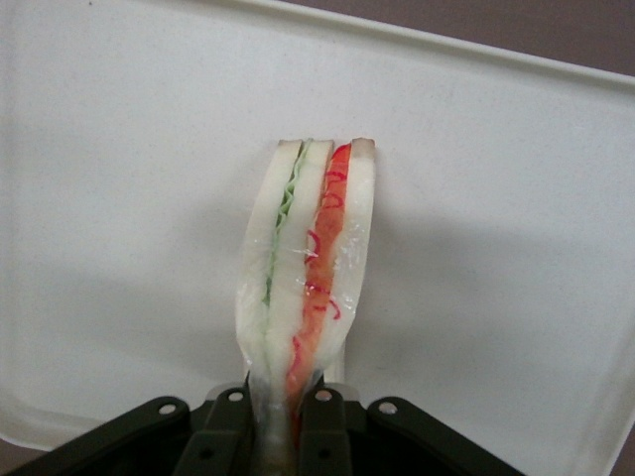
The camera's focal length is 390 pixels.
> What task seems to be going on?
The gripper seems to be picking up or placing a wrapped sandwich at a tray.
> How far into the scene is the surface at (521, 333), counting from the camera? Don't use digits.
twenty-one centimetres
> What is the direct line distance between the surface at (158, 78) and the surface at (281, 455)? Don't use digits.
eighteen centimetres
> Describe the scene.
A black gripper reaches in from the bottom of the view and is at the lower end of a sandwich in clear plastic wrap. The sandwich has white bread with green and orange-red layers. Behind it is a plain whitish tray on a brownish surface.
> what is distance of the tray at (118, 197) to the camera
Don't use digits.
twenty centimetres
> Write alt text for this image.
A black gripper holding a plastic-wrapped sandwich over a pale tray.
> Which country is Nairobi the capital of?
Nairobi is the capital of Kenya.
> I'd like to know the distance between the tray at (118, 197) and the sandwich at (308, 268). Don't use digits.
twelve centimetres
